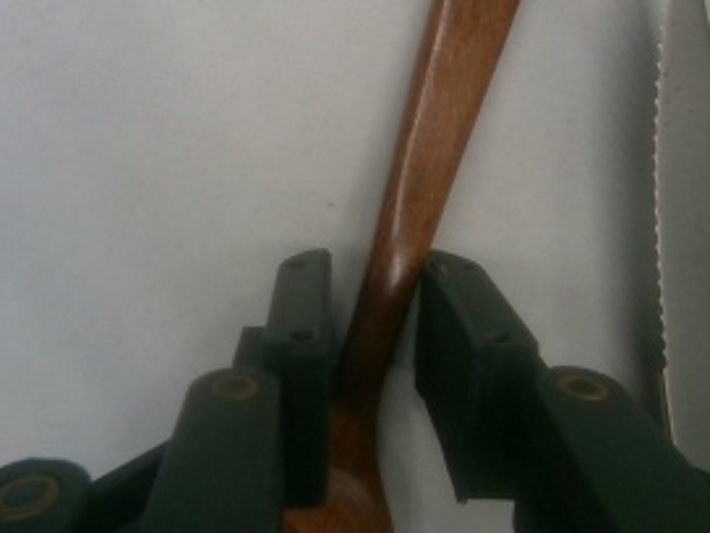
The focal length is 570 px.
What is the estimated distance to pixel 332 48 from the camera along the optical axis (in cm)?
10.7

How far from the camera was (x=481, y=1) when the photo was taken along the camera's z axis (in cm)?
9.9

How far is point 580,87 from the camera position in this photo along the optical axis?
107 millimetres

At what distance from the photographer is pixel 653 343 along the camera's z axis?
111mm

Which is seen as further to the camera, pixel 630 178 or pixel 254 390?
pixel 630 178

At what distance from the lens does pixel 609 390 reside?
69mm

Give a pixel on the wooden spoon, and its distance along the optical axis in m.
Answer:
(424, 189), 0.102 m

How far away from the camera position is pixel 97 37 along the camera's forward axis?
0.107m

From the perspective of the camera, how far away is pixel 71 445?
114mm

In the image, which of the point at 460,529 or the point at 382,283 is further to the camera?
the point at 460,529

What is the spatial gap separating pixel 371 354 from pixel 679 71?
0.254 feet

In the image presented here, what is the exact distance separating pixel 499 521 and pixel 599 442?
2.51 inches

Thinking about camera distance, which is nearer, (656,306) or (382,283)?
(382,283)

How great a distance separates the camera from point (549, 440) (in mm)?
63

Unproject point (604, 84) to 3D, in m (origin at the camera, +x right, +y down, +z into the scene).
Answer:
(0.046, -0.034, 0.107)

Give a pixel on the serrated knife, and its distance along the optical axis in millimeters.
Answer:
[700,283], 109 millimeters

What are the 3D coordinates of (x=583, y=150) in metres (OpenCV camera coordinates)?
(0.043, -0.022, 0.108)

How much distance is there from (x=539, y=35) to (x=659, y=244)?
4.5 centimetres

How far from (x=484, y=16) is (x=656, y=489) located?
0.079m
